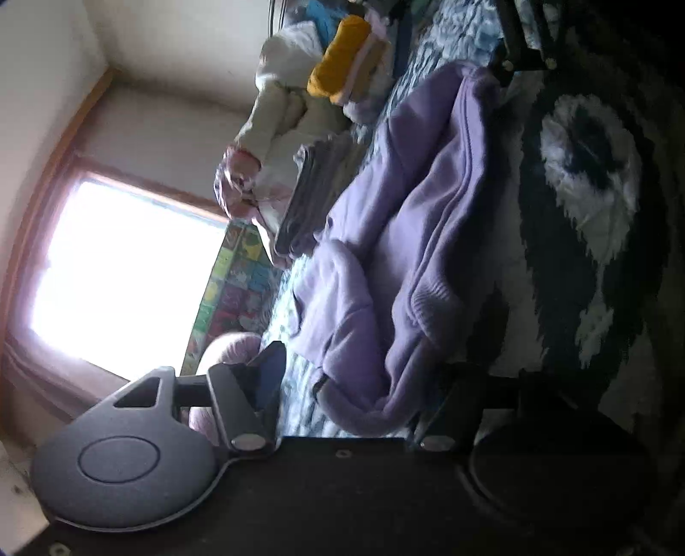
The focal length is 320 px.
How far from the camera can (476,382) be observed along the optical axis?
82mm

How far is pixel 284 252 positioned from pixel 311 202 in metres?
0.105

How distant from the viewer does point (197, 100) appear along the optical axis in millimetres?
1887

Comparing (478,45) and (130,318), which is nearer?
(478,45)

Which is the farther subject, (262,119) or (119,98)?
(119,98)

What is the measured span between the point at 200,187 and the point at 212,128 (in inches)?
17.95

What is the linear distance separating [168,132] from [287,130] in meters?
1.387

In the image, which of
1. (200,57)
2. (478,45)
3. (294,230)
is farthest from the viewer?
(200,57)

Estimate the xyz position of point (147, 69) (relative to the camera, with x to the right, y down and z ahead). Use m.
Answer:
(-1.351, -1.426, 1.558)

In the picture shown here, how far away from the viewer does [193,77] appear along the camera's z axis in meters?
1.662

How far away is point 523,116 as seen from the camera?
0.146 m

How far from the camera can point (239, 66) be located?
1.535 metres

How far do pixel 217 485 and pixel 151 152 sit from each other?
7.498 feet

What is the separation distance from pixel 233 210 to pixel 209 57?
1.243 m

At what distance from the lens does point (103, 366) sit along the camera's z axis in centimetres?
153.4

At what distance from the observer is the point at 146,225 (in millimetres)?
1774

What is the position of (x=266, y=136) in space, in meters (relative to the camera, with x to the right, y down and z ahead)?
(-0.244, -0.447, 0.942)

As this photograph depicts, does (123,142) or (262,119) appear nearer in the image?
(262,119)

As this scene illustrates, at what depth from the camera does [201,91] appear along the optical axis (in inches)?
71.05

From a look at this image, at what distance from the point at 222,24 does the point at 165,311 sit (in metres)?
1.684

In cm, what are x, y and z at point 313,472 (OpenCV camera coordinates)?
(-0.6, 3.8, 5.3)

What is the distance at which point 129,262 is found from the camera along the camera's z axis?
170.7 centimetres

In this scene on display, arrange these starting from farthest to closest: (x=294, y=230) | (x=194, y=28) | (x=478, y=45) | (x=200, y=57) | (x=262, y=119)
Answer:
(x=200, y=57) → (x=194, y=28) → (x=262, y=119) → (x=294, y=230) → (x=478, y=45)
